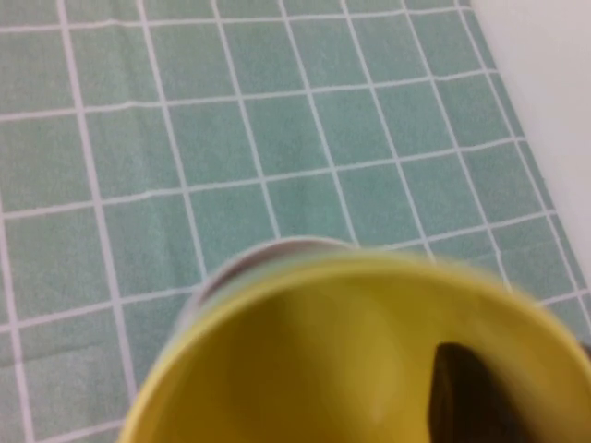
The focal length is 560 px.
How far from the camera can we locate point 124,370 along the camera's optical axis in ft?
0.806

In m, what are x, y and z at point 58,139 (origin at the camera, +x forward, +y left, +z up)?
(0.277, 0.113, 0.044)

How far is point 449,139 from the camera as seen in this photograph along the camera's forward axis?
1.111 feet

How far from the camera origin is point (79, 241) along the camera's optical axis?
0.262 metres

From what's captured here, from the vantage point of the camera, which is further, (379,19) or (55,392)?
(379,19)

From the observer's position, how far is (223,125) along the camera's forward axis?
0.303m

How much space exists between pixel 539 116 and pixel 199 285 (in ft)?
0.720

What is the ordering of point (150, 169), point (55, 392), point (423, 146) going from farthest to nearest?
point (423, 146) → point (150, 169) → point (55, 392)

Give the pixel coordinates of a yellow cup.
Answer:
(305, 370)

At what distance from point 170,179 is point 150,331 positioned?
7.8 cm

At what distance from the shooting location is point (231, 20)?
0.328 meters

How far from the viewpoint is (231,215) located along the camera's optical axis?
28.5cm

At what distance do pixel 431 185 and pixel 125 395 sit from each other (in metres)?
0.198

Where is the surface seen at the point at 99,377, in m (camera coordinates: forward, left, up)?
(0.243, 0.082, -0.065)

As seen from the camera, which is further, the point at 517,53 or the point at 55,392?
the point at 517,53

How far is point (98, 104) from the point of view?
28.9 cm

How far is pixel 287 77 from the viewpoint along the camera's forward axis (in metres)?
0.325

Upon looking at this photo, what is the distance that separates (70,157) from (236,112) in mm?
90
